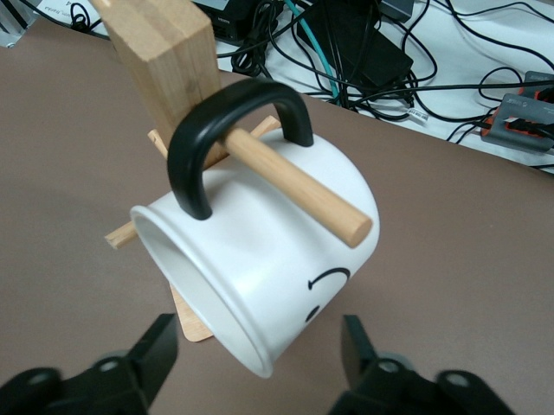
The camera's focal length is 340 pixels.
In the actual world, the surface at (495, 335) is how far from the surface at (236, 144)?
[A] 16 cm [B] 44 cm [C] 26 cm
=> B
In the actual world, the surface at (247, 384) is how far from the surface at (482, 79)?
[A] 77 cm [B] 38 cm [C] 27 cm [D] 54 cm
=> D
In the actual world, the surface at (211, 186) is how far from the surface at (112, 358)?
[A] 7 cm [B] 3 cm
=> A
